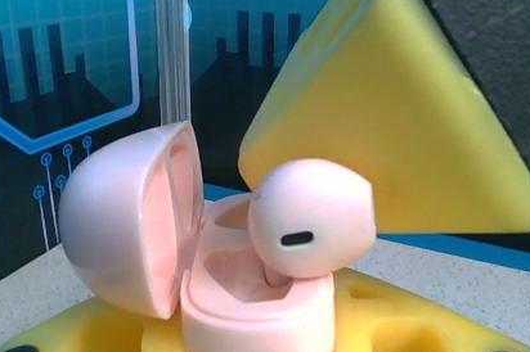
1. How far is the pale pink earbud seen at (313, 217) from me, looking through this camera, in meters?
about 0.063 m
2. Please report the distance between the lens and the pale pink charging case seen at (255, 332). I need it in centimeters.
about 5.6 cm
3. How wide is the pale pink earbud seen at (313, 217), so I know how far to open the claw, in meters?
about 0.016 m
